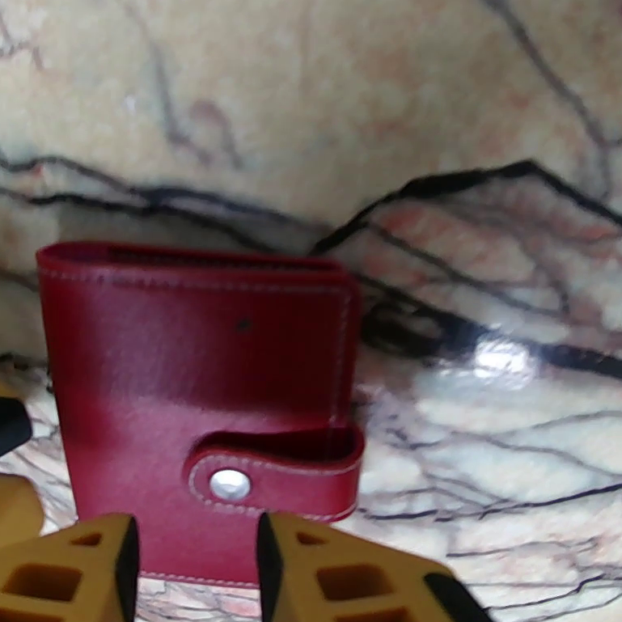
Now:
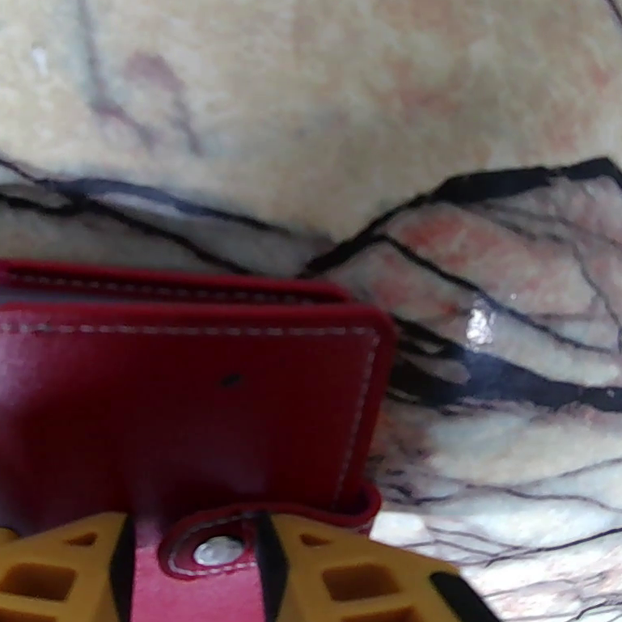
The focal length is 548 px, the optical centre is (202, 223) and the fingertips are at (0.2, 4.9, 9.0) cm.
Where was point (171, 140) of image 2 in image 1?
[221, 160]
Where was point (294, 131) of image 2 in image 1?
[302, 152]
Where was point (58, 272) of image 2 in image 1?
[141, 252]
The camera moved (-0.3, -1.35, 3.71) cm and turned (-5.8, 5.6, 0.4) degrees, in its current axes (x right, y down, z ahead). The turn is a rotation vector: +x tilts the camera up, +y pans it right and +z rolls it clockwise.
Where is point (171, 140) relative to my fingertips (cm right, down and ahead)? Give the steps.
Same point in image 1: (221, 160)
Lens distortion: small
Without the rotation = (221, 160) rotated by (5.8, -5.6, -0.4) degrees = (167, 103)
Shift in y = 103 - 140 = -37 px
Pixels from centre = 103 - 223 = -120 px
Depth = (focal length × move down - pixels from centre × move ahead) / shift = (548 × (-1.35) - (-120) × 3.71) / (-37) = (-739.8 - (-445.2)) / (-37) = -294.6 / (-37) = 8.0 cm
Right of the camera = (x - centre x) × depth / focal length = (171 - 202) × 8.0 / 548 = -0.5 cm
Down from the camera = (y - centre y) × depth / focal length = (140 - 223) × 8.0 / 548 = -1.2 cm
Offset = (right, down, depth) - fingertips = (-0.5, -1.2, 8.0) - (0.2, 4.9, 9.0) = (-0.7, -6.1, -1.0) cm
Would the fingertips close on that exact spot? no
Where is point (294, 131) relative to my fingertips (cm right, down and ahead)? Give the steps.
Same point in image 1: (302, 152)
Lens distortion: small
Without the rotation = (302, 152) rotated by (5.8, -5.6, -0.4) degrees = (248, 95)
Shift in x = 248 - 294 = -46 px
Pixels from centre = 248 - 202 = 46 px
Depth = (focal length × move right - pixels from centre × move ahead) / shift = (548 × (-0.3) - 46 × 3.71) / (-46) = (-164.4 - 170.66) / (-46) = -335.06 / (-46) = 7.3 cm
Right of the camera = (x - centre x) × depth / focal length = (294 - 202) × 7.3 / 548 = 1.2 cm
Down from the camera = (y - centre y) × depth / focal length = (131 - 223) × 7.3 / 548 = -1.2 cm
Offset = (right, down, depth) - fingertips = (1.2, -1.2, 7.3) - (0.2, 4.9, 9.0) = (1.0, -6.1, -1.7) cm
Would the fingertips close on that exact spot? no
